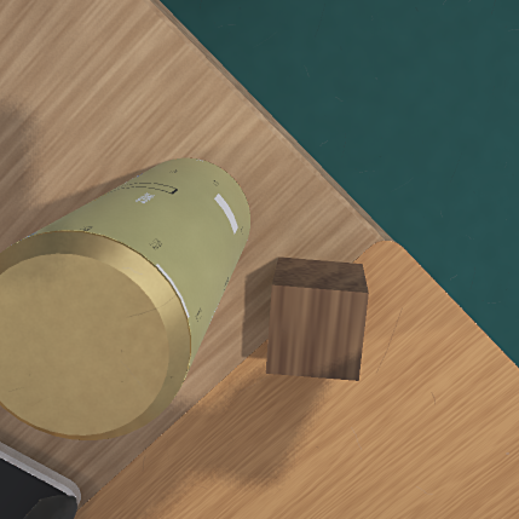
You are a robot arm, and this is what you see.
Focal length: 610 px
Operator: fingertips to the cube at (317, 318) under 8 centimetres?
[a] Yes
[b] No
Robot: b
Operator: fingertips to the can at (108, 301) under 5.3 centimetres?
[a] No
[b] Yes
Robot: a
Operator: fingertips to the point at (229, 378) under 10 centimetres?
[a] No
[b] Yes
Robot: a
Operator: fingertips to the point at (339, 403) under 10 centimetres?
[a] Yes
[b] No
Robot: b
